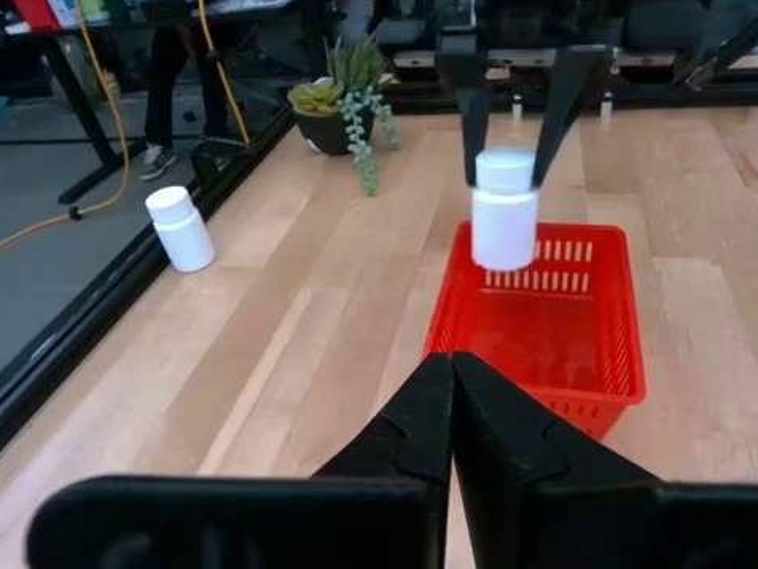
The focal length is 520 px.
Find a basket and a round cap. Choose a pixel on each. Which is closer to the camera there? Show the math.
Basket: pixel (542, 319), depth ≈ 38.0 cm
Round cap: pixel (504, 161), depth ≈ 31.5 cm
Depths: 31.5 < 38.0
Answer: round cap
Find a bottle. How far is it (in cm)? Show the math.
Location: (174, 212)
Opposite edges: (160, 189), (200, 269)
Span in pixels = √((200 − 160)² + (269 − 189)²) = 89 px
True span ≈ 7.8 cm
Depth = focal length × true span ÷ span in pixels = 520 × 7.8 ÷ 89 = 45.6 cm
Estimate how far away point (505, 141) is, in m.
0.606
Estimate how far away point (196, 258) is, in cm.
47.2
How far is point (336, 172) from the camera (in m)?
0.597
